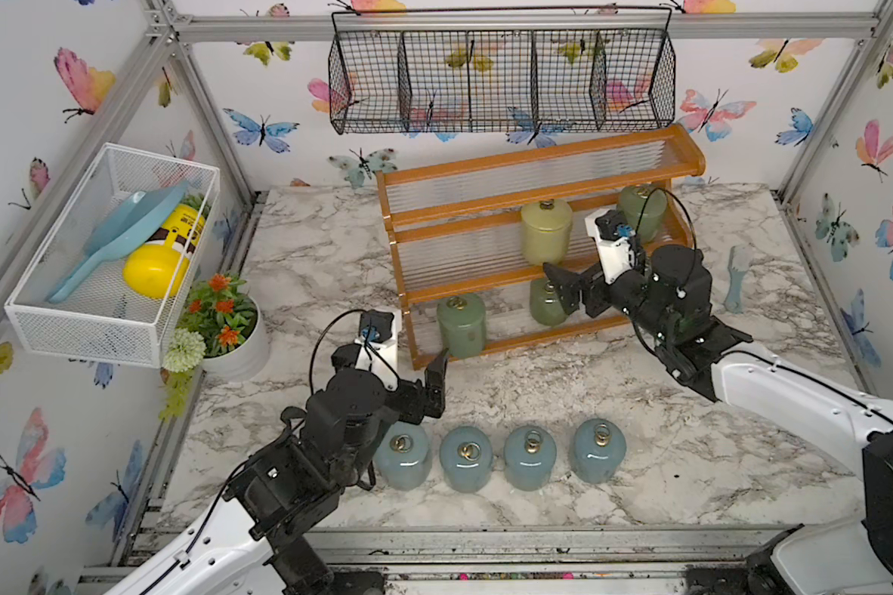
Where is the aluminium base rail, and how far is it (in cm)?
(516, 581), 77.7 cm
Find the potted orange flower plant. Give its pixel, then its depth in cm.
(221, 329), 86.8 cm
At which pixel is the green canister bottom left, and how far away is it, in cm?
(463, 316), 92.2 cm
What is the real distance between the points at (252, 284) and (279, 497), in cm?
65.1
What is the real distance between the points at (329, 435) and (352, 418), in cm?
2.5
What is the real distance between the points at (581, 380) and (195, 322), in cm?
61.9
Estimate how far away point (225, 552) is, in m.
0.49
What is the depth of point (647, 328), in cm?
70.9
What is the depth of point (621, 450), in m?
0.81
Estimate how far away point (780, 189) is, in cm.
126.6
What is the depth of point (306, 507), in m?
0.53
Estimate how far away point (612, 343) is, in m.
1.01
